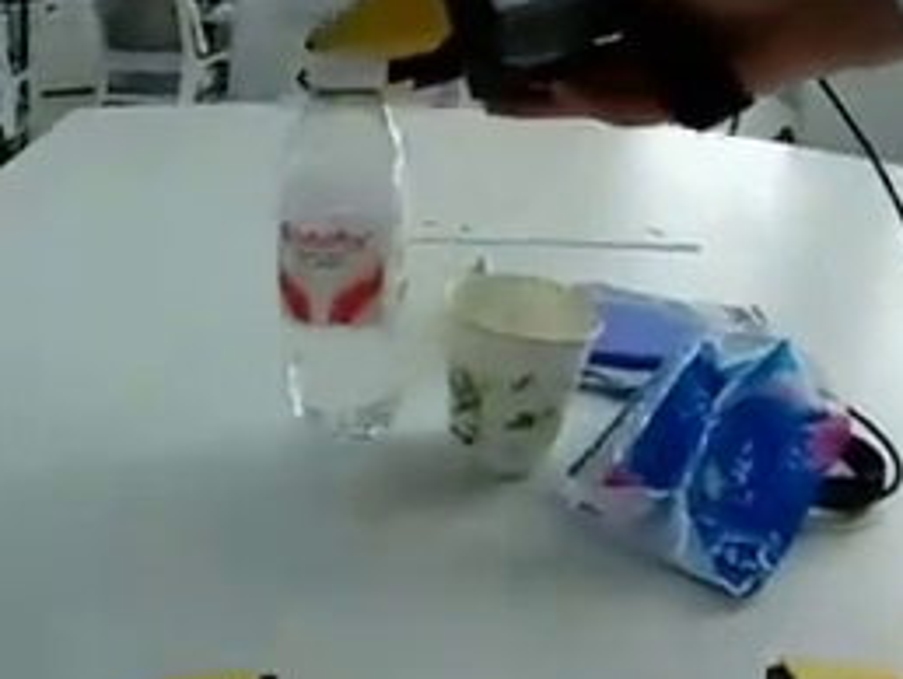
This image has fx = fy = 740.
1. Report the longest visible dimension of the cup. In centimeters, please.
9.6
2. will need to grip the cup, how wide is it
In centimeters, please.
5.9
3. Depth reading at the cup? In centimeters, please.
32.5
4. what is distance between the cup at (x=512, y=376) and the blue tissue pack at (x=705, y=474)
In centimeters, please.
10.0
